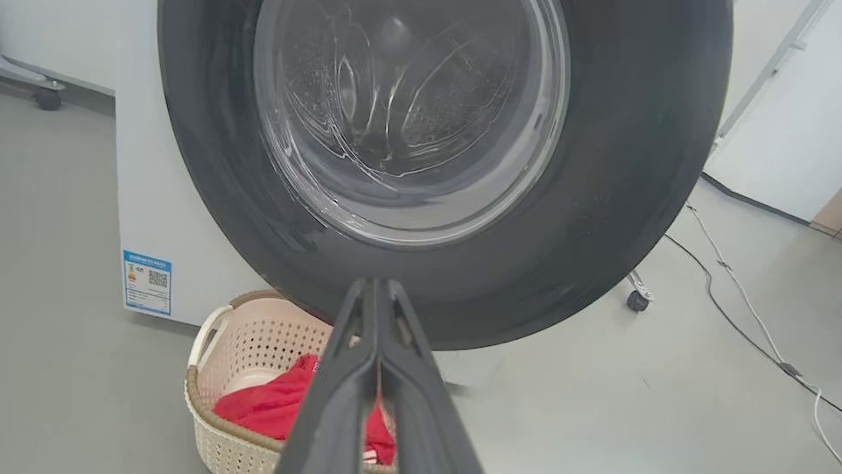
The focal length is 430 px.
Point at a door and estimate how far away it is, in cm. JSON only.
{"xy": [633, 173], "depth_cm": 30.9}
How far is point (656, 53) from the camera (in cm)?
28.4
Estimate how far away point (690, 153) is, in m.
0.279
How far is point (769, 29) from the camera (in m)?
0.917
